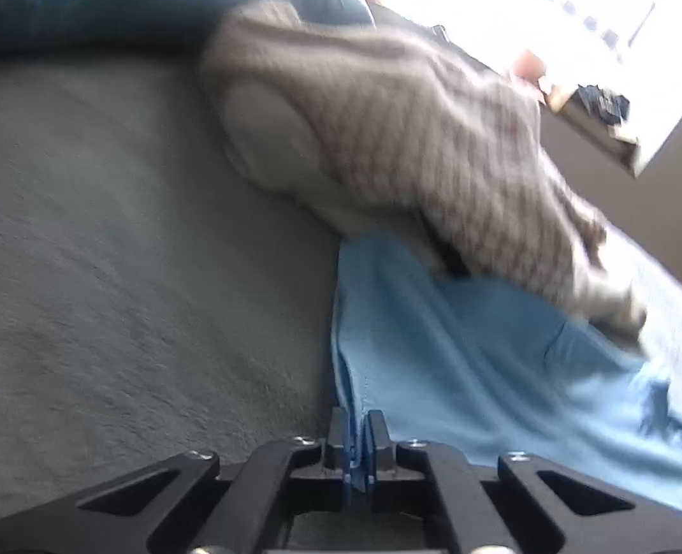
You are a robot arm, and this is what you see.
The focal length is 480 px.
<question>which of point [384, 473] and point [83, 195] does the camera see from farther away</question>
<answer>point [83, 195]</answer>
<question>What depth would a depth sensor at the camera report for point [337, 113], in cm? A rough figure will do. Write numbers in words.</question>
<answer>twenty-nine centimetres</answer>
<question>Give the depth of point [647, 248] relative to the camera. Use cm. A rough figure will do. Write numbers in words.</question>
<answer>one hundred fifty-six centimetres</answer>
<question>What is the depth value of point [510, 144], in cm? A rough figure will do. Write numbers in words.</question>
<answer>thirty-four centimetres</answer>
<question>What depth would a depth sensor at the camera report for point [269, 129], in cm? A rough figure will do. Write numbers in words.</question>
<answer>thirty centimetres</answer>
